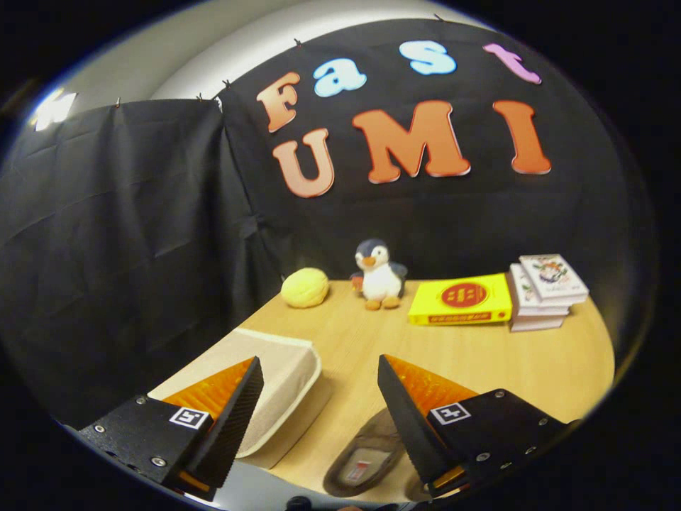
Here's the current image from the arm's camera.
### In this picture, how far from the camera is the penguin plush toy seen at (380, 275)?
69.9 cm.

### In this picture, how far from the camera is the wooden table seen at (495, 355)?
38.3 cm.

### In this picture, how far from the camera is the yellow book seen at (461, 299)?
54.8 cm.

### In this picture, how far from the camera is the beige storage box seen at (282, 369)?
28.3 cm.

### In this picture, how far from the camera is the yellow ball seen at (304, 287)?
75.6 cm.

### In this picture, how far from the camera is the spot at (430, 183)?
73.5 cm.

